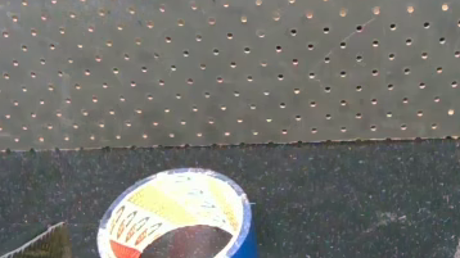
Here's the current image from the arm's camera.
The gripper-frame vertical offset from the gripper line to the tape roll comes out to 15.2 cm down.
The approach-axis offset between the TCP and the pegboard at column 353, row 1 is 24.2 cm.
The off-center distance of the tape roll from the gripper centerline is 6.4 cm left.
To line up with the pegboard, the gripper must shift right.
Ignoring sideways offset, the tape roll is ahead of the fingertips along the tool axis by 13.9 cm.
